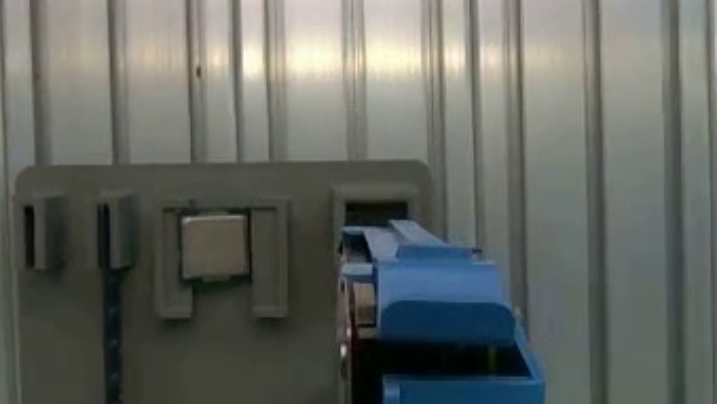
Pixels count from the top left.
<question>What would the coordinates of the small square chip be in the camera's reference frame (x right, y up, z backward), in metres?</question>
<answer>(-0.069, -0.027, -0.408)</answer>
